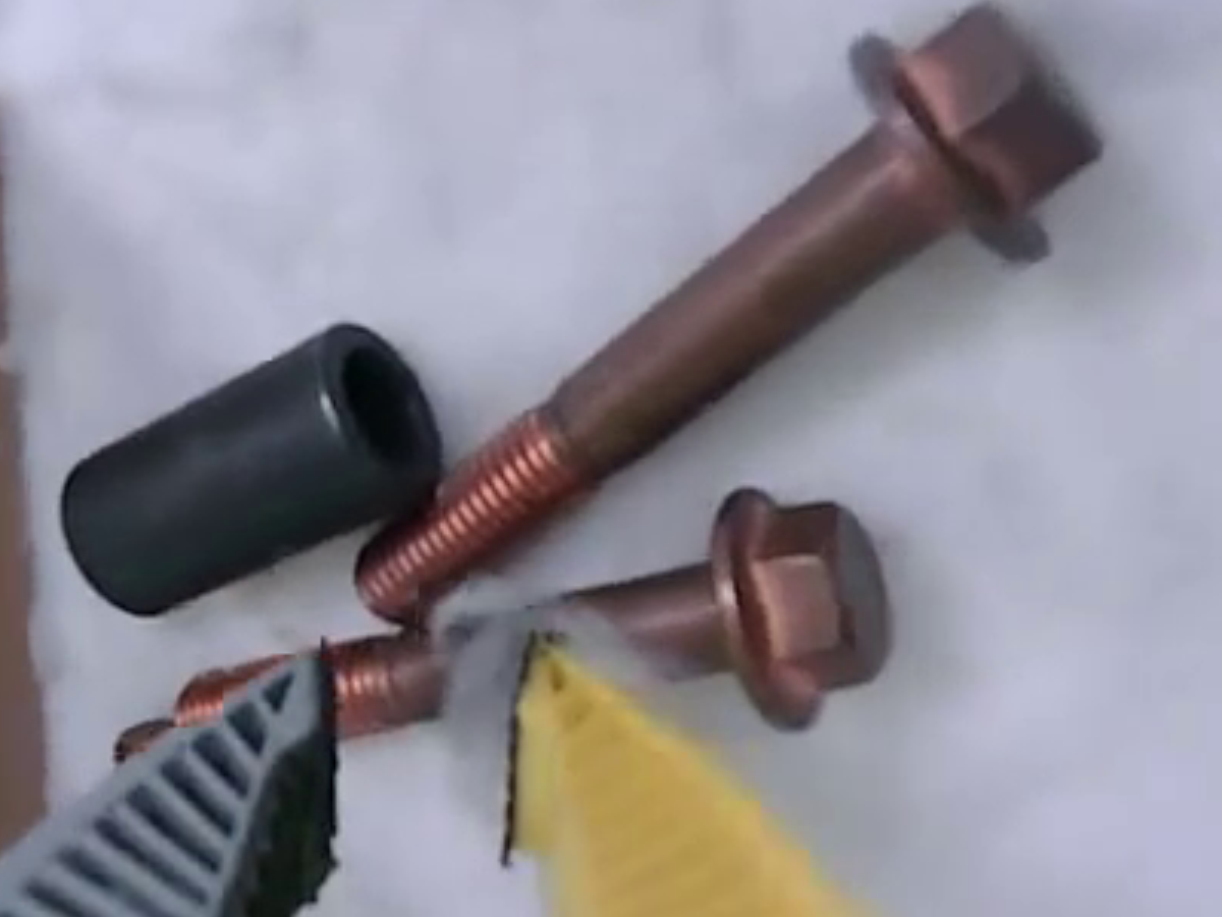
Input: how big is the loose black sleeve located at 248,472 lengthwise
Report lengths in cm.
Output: Roughly 4.1cm.
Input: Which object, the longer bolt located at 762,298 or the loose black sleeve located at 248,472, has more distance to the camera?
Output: The loose black sleeve, it's more distant.
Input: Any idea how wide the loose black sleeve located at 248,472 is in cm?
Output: Best guess: 1.8cm.
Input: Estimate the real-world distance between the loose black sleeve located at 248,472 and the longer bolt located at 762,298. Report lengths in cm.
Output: 5.1cm or so.
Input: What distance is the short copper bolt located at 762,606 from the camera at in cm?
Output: Its depth is about 11.8cm.
